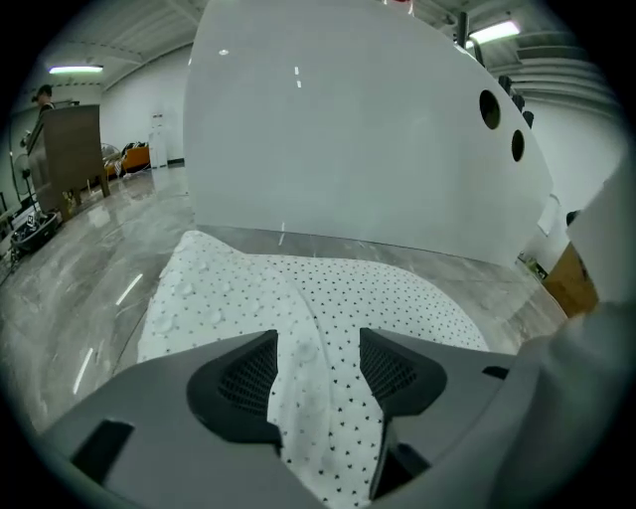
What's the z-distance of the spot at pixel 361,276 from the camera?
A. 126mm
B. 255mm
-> B. 255mm
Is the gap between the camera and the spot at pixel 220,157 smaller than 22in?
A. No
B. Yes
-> B. Yes
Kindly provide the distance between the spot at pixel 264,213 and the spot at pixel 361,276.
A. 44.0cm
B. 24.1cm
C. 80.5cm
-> B. 24.1cm
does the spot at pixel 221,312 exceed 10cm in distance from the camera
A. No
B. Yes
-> B. Yes
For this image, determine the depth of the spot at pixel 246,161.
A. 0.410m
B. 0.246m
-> B. 0.246m
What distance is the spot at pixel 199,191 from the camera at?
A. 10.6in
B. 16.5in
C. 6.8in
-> A. 10.6in
